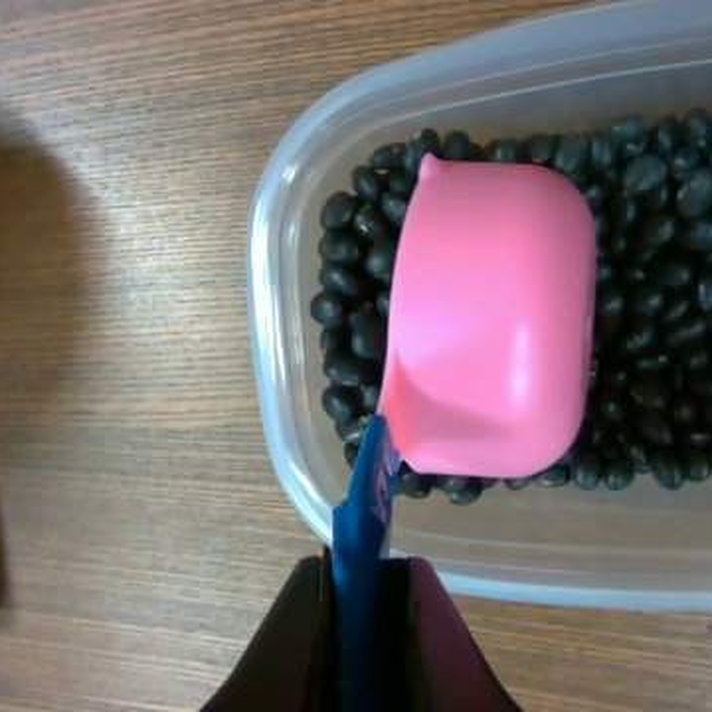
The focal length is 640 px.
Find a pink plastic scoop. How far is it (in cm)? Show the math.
Pixel: (489, 327)
Edges: (391, 310), (592, 330)
Size in the image = sqrt((592 - 391)^2 + (330 - 310)^2) = 202 px
Physical size ≈ 4.4 cm
Distance from the camera = focal length * physical size / size in the image = 640 * 4.4 / 202 = 13.9 cm
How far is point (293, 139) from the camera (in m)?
0.137
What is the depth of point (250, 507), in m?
0.237
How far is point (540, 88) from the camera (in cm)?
13.5
